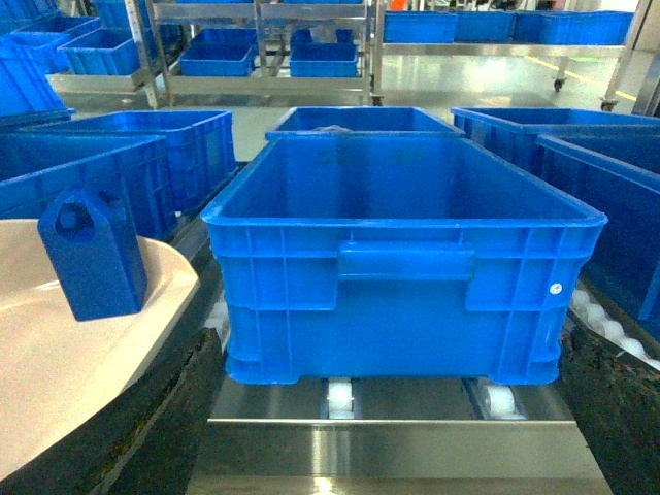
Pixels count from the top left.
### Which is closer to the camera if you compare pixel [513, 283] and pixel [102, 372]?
Pixel [102, 372] is nearer the lens.

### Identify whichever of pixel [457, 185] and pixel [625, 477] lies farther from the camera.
Pixel [457, 185] is deeper.

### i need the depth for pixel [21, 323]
The depth is 30.0 cm.

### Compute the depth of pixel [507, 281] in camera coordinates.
It's 33.6 cm away.

